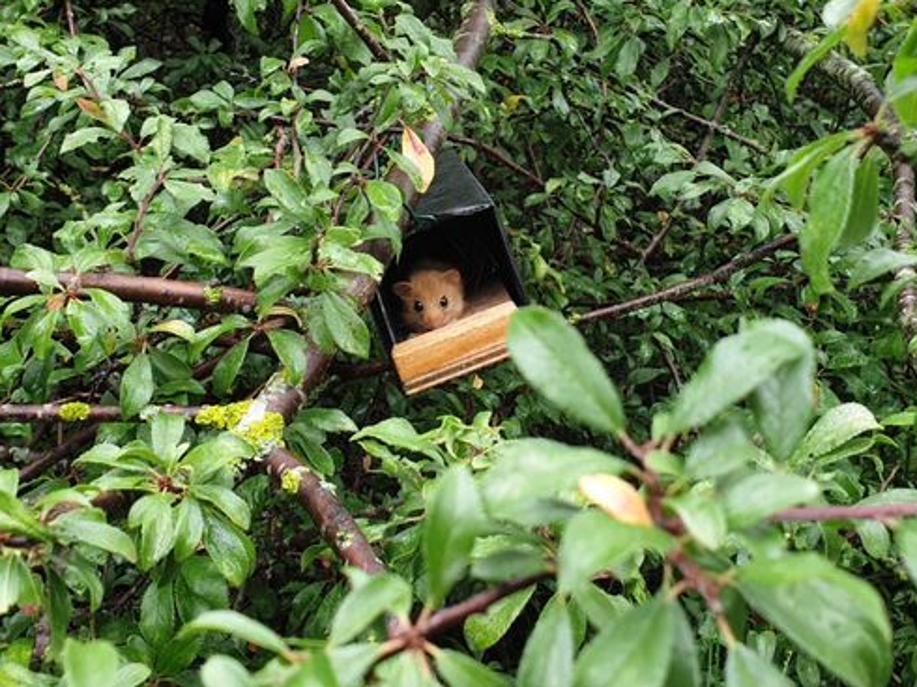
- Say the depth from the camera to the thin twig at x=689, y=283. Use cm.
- About 64 cm
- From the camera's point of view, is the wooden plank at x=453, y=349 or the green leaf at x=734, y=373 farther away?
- The wooden plank
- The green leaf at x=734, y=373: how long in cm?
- About 4 cm
